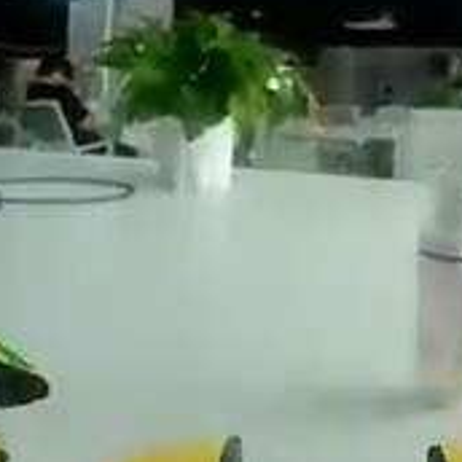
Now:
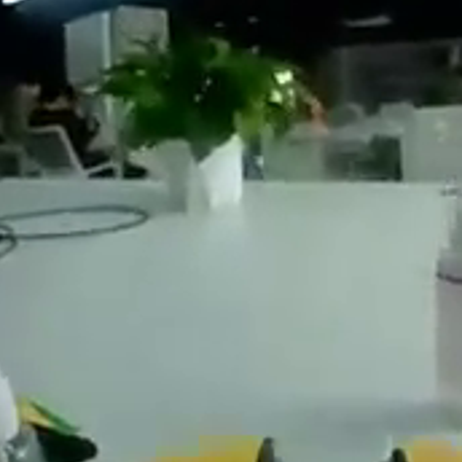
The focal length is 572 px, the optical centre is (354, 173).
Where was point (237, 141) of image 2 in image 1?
[230, 124]
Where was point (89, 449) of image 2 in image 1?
[41, 388]
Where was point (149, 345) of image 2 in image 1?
[123, 310]
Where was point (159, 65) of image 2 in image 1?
[159, 42]
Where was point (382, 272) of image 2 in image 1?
[367, 261]
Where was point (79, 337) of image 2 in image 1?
[53, 297]
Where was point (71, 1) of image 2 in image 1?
out of view
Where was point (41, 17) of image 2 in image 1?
out of view
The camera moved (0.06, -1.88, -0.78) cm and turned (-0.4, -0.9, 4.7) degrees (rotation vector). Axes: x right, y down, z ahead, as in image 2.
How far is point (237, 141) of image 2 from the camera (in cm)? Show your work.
In image 1: (230, 124)
Lens distortion: small
Without the rotation = (230, 124) rotated by (0.4, 0.9, -4.7) degrees = (236, 130)
Shift in y = 130 - 141 = -11 px
Pixels from centre = 130 - 173 = -43 px
Depth = (focal length × move down - pixels from centre × move ahead) / shift = (572 × (-1.88) - (-43) × (-0.78)) / (-11) = (-1075.36 - 33.54) / (-11) = -1108.9 / (-11) = 100.8 cm
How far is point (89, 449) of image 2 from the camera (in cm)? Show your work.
In image 1: (41, 388)
Lens distortion: too large to triangulate
Depth by eye ≈ 16.9 cm
